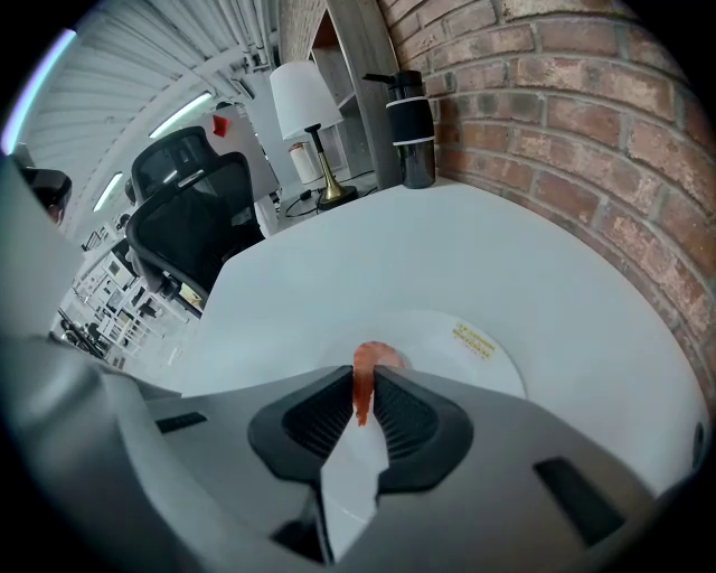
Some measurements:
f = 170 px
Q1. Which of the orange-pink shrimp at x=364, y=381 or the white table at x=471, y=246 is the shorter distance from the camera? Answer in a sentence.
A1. From the camera's viewpoint, the closer of the orange-pink shrimp at x=364, y=381 and the white table at x=471, y=246 is the orange-pink shrimp.

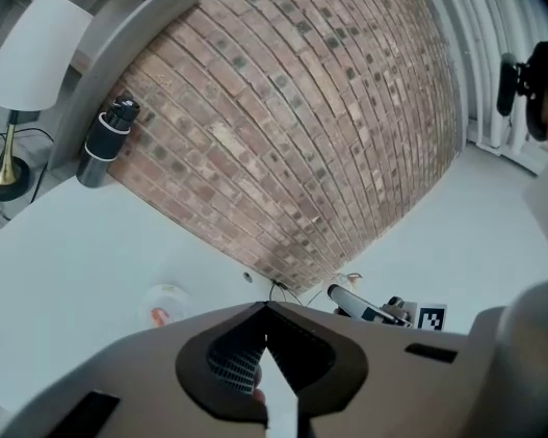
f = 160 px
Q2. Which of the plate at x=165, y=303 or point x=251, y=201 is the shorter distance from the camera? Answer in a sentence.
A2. From the camera's viewpoint, the closer of the plate at x=165, y=303 and point x=251, y=201 is the plate at x=165, y=303.

